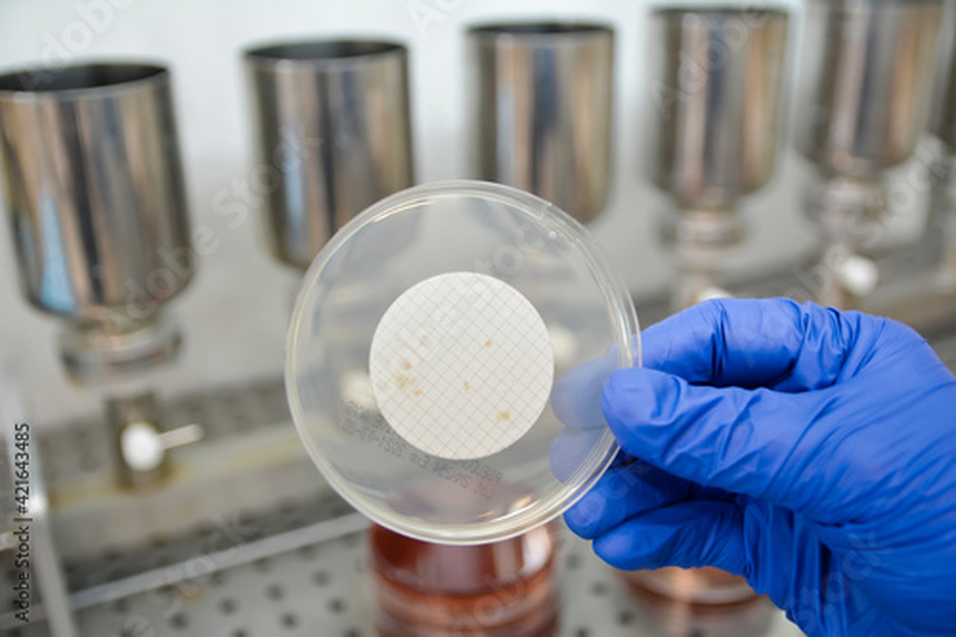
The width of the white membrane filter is 4.7 centimetres.
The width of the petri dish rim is 9.1 centimetres.
